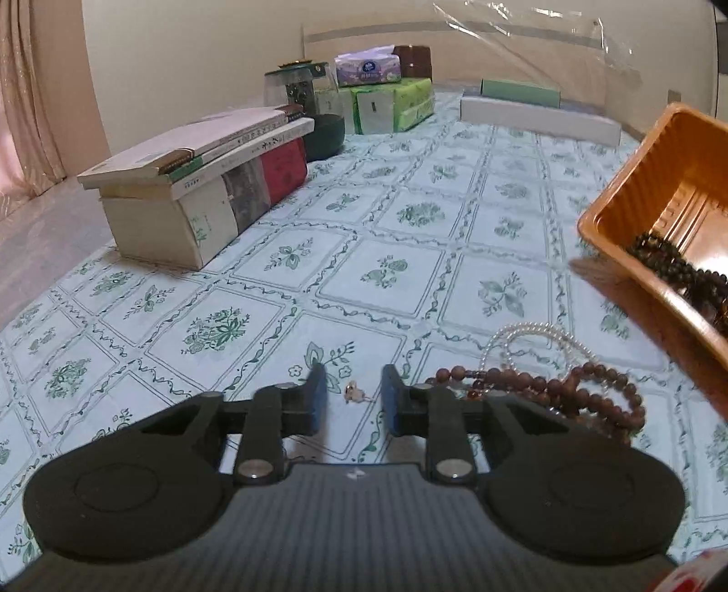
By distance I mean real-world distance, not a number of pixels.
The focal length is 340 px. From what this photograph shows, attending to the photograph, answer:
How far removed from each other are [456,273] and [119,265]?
1.090 feet

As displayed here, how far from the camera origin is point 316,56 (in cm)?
151.6

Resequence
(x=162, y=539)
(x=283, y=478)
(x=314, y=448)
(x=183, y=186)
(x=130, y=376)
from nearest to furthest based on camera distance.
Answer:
(x=162, y=539) → (x=283, y=478) → (x=314, y=448) → (x=130, y=376) → (x=183, y=186)

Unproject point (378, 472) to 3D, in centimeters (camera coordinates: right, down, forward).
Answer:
(0.4, 3.6, 6.0)

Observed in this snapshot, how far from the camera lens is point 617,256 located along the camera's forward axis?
0.183m

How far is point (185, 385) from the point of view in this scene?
0.174m

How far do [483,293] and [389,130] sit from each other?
1.478 feet

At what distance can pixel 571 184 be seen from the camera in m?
0.352

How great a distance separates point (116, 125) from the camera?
80.1 centimetres

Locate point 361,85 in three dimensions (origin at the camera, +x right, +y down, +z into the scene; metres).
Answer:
(0.010, -0.415, 0.601)

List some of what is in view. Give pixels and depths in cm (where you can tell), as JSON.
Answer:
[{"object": "dark jar", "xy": [314, 114]}, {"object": "white pearl bracelet", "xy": [533, 337]}, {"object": "small pale earring", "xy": [354, 393], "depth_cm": 16.4}, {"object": "long white box", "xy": [537, 119], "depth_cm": 53.5}, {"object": "brown bead necklace", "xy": [546, 392]}]

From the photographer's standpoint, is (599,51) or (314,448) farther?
(599,51)

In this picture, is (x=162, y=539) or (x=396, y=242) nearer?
(x=162, y=539)

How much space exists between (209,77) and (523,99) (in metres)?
1.147

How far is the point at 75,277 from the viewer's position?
29.3 cm

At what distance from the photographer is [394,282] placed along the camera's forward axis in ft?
0.765

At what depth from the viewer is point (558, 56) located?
3.397 feet

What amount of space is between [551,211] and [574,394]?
0.236 meters
